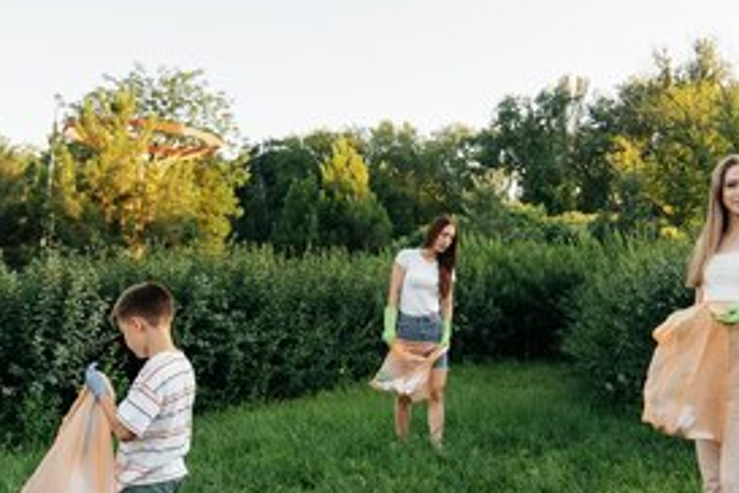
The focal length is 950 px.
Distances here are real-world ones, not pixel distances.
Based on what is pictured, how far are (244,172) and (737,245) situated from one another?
45.1 metres

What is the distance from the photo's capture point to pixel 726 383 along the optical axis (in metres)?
4.23

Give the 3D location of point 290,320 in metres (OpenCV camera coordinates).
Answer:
(-0.97, 0.94, 12.35)

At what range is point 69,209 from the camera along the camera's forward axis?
24.0 meters

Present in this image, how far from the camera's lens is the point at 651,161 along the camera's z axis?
1134 inches

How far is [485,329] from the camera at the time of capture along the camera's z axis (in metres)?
15.0

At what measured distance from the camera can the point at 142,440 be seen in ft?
12.8

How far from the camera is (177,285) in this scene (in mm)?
11475

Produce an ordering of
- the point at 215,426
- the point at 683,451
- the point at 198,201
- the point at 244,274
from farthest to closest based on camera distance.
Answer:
the point at 198,201 > the point at 244,274 > the point at 215,426 > the point at 683,451

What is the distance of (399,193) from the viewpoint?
197 feet

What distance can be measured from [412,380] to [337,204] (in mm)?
44864

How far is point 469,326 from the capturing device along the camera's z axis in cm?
1491

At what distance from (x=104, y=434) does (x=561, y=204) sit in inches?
1901

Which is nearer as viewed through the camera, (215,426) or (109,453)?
(109,453)

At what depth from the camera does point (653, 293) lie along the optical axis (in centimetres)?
910

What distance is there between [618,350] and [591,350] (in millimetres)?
694

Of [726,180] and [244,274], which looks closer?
[726,180]

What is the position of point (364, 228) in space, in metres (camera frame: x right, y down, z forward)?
(-0.18, -0.98, 51.94)

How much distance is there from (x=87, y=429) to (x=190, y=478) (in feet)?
11.0

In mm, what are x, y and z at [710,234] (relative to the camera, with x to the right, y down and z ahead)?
(1685, -58, 4508)

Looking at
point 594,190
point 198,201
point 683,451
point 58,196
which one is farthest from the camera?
point 594,190

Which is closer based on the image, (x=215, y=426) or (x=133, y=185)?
(x=215, y=426)

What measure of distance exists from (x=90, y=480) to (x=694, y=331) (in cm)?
271
